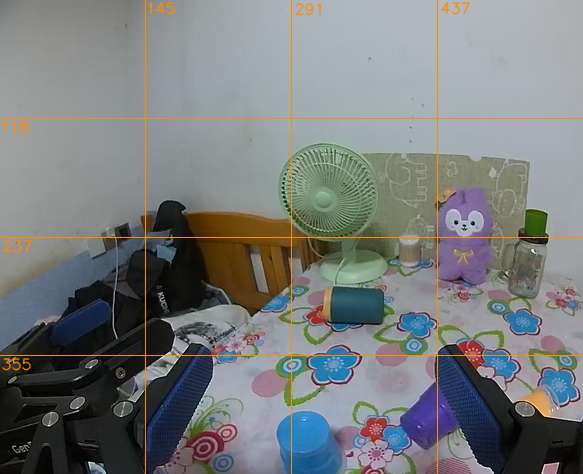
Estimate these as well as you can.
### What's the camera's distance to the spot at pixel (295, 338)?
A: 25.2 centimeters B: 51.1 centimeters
B

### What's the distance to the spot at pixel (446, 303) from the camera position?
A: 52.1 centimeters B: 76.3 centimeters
A

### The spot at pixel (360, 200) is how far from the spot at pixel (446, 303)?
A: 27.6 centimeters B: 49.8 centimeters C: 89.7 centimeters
A

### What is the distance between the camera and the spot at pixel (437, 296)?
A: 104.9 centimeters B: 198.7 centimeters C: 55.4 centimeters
C

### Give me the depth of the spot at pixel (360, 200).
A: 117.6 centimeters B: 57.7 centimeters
B

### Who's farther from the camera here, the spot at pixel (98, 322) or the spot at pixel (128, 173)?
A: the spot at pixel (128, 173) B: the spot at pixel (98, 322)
A

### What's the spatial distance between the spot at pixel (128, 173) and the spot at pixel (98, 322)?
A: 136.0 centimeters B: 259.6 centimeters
A

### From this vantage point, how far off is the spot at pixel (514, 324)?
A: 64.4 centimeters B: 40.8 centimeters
B

